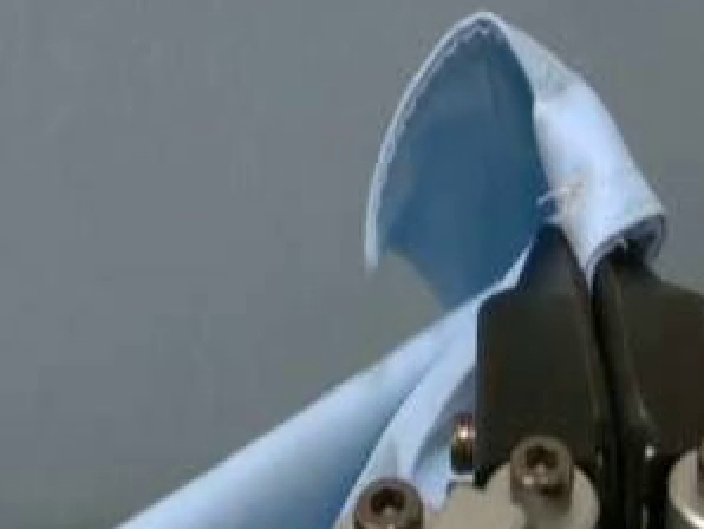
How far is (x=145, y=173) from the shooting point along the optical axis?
54.0cm

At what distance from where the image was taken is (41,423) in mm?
596

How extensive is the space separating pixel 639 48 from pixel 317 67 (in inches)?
9.20

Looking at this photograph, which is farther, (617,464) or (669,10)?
(669,10)

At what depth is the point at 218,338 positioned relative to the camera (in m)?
0.585

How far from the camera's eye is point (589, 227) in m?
0.130

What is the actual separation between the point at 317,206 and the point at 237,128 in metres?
0.068

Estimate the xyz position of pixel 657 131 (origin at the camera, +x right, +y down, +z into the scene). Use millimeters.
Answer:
(236, -78, 562)

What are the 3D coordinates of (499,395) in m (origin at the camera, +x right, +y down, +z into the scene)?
(0.021, 0.014, 0.105)

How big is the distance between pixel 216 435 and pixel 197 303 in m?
0.086

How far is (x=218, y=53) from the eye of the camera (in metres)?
0.517

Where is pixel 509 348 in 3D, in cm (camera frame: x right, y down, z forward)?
(2.3, 0.9, 11.2)

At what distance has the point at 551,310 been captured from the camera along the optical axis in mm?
117

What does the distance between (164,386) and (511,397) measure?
0.516m

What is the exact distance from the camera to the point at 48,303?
0.564 m

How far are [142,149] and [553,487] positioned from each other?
478 mm

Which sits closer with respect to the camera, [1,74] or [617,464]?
[617,464]

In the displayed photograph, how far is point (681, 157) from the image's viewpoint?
570 mm

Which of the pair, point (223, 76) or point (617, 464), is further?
point (223, 76)

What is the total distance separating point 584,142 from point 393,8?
393mm

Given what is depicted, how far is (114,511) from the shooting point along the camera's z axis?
2.052 feet
